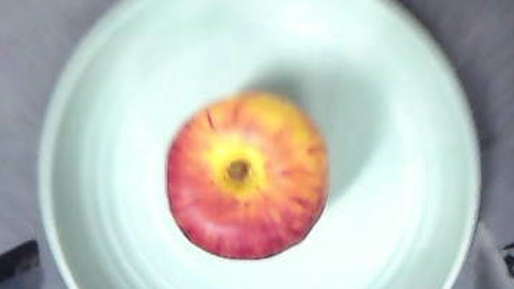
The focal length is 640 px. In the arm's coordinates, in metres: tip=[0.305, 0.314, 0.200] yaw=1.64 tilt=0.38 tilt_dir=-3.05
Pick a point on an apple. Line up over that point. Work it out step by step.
Apple: at (248, 175)
Where the gripper would land: (264, 205)
Offset right in the picture ≈ -0.007 m
Offset up in the picture ≈ 0.012 m
Picture right, in the arm's axes = (cos(yaw), sin(yaw)) = (cos(1.64), sin(1.64)) = (-0.069, 0.998)
Picture up, in the arm's axes = (-sin(yaw), cos(yaw)) = (-0.998, -0.069)
Move = offset right × picture right + offset up × picture up = -0.007 × (-0.069, 0.998) + 0.012 × (-0.998, -0.069) = (-0.011, -0.008) m
Target = tip + move = (0.305, 0.314) + (-0.011, -0.008) = (0.294, 0.306) m
Distance to move = √((-0.011)² + (-0.008)²) = 0.014 m
Lined up before moving (within 0.02 m)? 0.014 < 0.02, so yes
